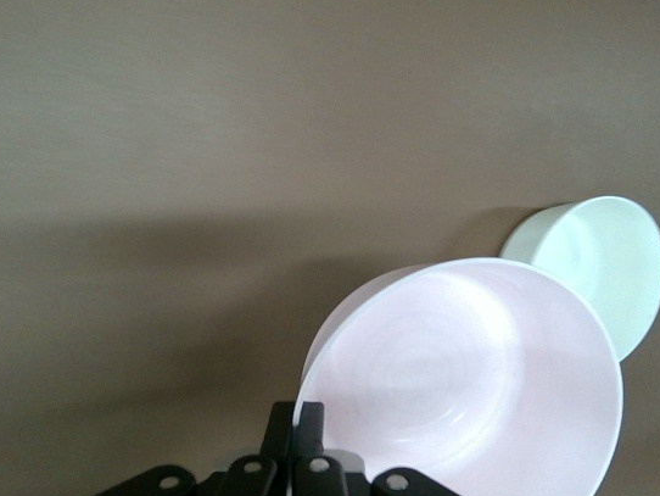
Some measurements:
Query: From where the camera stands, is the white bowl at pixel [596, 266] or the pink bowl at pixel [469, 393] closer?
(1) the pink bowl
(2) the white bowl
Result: 1
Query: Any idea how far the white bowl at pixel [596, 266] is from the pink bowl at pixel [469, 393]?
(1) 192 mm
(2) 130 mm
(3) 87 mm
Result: 1
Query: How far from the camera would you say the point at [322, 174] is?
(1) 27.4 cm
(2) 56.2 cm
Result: 1
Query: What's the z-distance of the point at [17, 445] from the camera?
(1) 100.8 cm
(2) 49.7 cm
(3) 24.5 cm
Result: 3
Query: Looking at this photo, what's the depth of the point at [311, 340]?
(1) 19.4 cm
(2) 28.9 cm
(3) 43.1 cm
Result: 2
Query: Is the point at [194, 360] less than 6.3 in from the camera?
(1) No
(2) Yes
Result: 1
